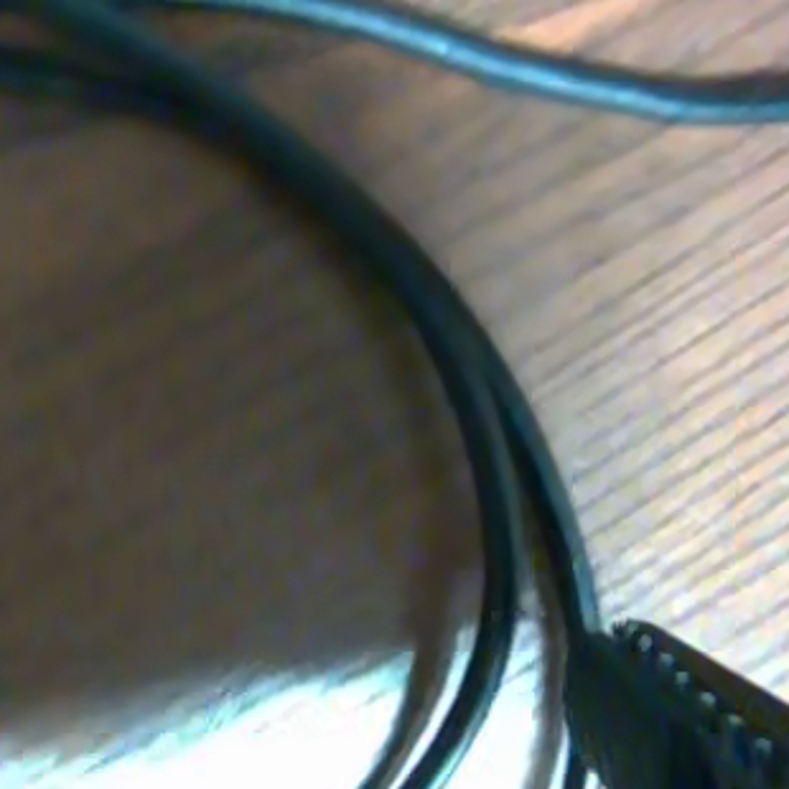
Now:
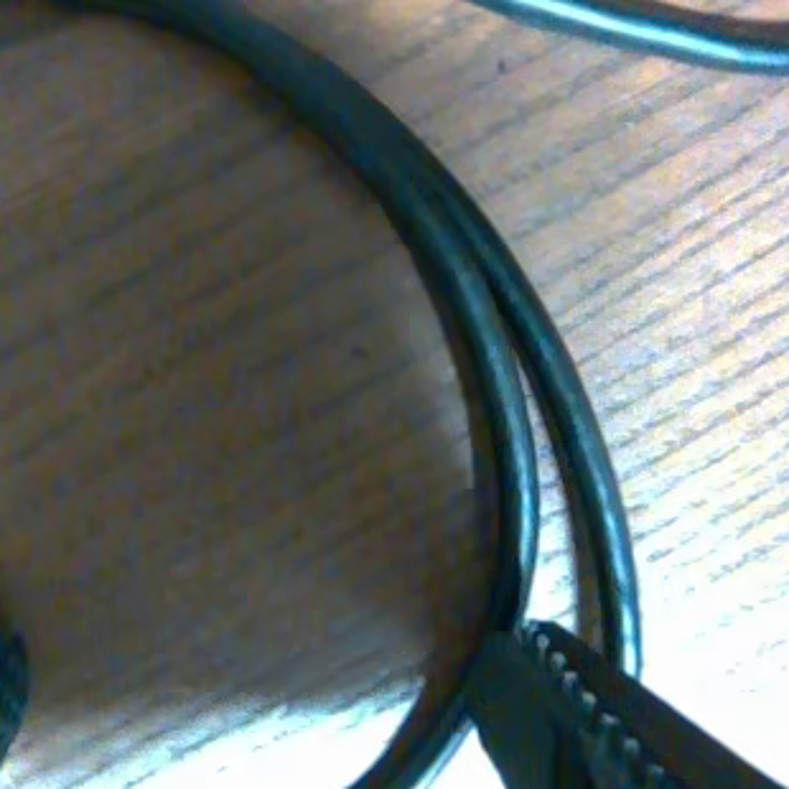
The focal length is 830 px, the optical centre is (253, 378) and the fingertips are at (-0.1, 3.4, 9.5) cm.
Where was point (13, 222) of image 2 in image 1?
[30, 308]
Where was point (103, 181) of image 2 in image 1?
[116, 270]
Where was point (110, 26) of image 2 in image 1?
[128, 125]
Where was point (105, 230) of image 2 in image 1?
[117, 315]
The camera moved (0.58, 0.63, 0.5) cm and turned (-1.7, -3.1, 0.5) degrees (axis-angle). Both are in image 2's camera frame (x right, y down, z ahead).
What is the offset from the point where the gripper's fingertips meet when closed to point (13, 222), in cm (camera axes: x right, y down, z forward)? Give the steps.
In image 1: (30, 308)
Lens distortion: small
Without the rotation = (30, 308) rotated by (1.7, 3.1, -0.5) degrees = (76, 286)
Parallax in y = 286 - 222 = 64 px
Pixels from centre = 286 - 378 = -92 px
Depth = (focal length · move down - pixels from centre · move ahead) / parallax = (830 · 0.63 - (-92) · 0.5) / 64 = (522.9 - (-46)) / 64 = 568.9 / 64 = 8.9 cm
Right of the camera = (x - centre x) · depth / focal length = (13 - 253) · 8.9 / 830 = -2.6 cm
Down from the camera = (y - centre y) · depth / focal length = (222 - 378) · 8.9 / 830 = -1.7 cm
From the fingertips = (right, down, depth) - fingertips = (-2.6, -1.7, 8.9) - (-0.1, 3.4, 9.5) = (-2.5, -5.1, -0.6) cm
Would closing now pinch that exact spot? no
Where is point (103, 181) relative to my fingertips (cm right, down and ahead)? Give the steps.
In image 1: (116, 270)
Lens distortion: small
Without the rotation = (116, 270) rotated by (1.7, 3.1, -0.5) degrees = (160, 247)
Parallax in y = 247 - 181 = 66 px
Pixels from centre = 247 - 378 = -131 px
Depth = (focal length · move down - pixels from centre · move ahead) / parallax = (830 · 0.63 - (-131) · 0.5) / 66 = (522.9 - (-65.5)) / 66 = 588.4 / 66 = 8.9 cm
Right of the camera = (x - centre x) · depth / focal length = (103 - 253) · 8.9 / 830 = -1.6 cm
Down from the camera = (y - centre y) · depth / focal length = (181 - 378) · 8.9 / 830 = -2.1 cm
From the fingertips = (right, down, depth) - fingertips = (-1.6, -2.1, 8.9) - (-0.1, 3.4, 9.5) = (-1.5, -5.5, -0.6) cm
Would closing now pinch that exact spot? no
